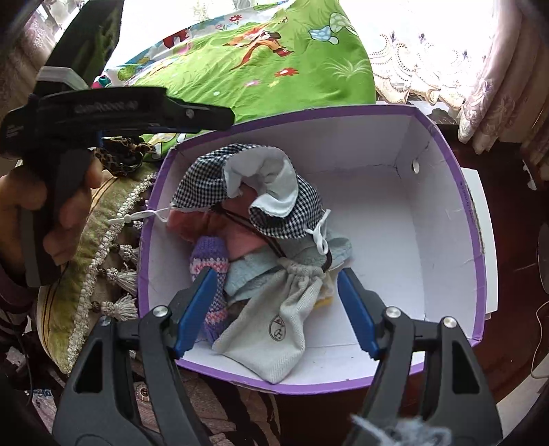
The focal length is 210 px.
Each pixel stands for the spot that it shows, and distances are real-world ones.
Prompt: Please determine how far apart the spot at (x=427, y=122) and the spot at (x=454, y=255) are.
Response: About 5.4 inches.

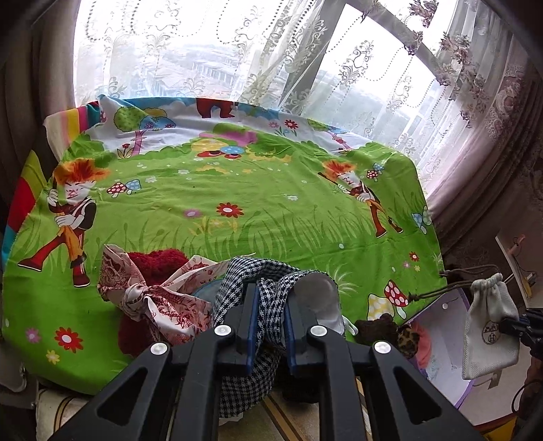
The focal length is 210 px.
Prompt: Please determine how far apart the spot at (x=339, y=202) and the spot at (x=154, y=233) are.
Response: About 13.8 inches.

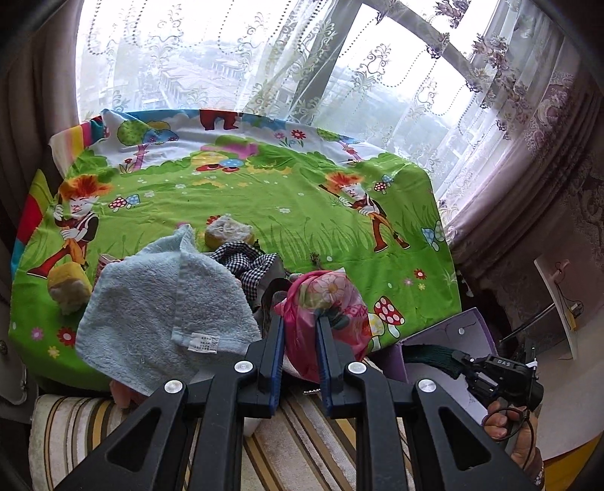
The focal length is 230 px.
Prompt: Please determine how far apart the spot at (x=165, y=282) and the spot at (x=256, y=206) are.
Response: About 10.5 inches.

